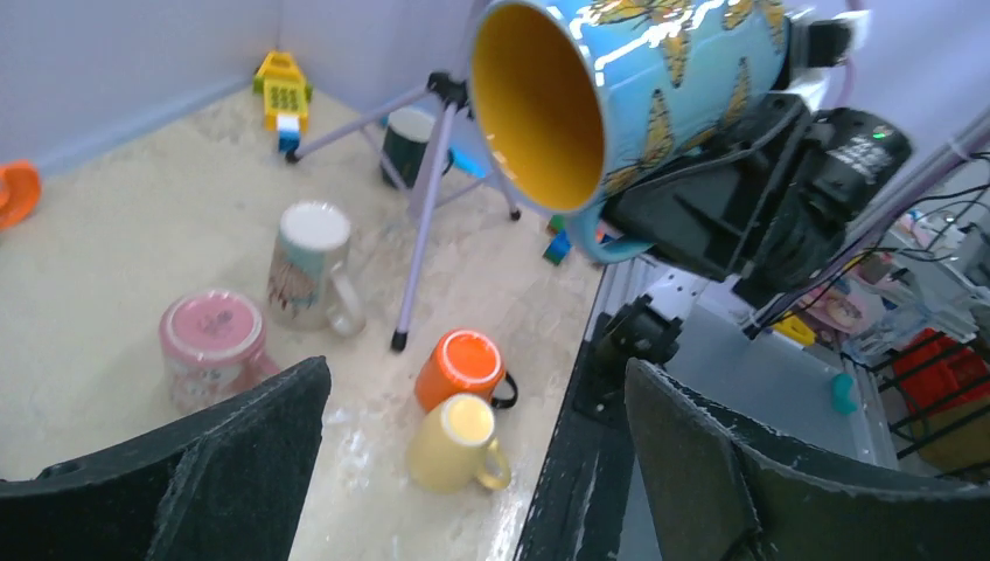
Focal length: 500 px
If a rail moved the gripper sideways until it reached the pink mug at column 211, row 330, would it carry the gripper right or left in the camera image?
left
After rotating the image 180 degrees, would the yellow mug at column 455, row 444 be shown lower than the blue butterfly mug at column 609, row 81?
no
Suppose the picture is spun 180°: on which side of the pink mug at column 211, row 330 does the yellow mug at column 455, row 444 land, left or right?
left
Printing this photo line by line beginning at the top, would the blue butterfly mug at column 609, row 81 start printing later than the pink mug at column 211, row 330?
no
